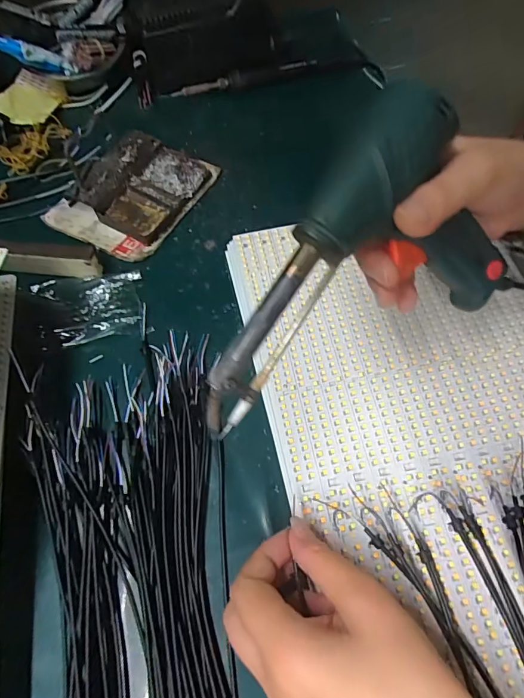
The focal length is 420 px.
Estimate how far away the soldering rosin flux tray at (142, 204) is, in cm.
42.5
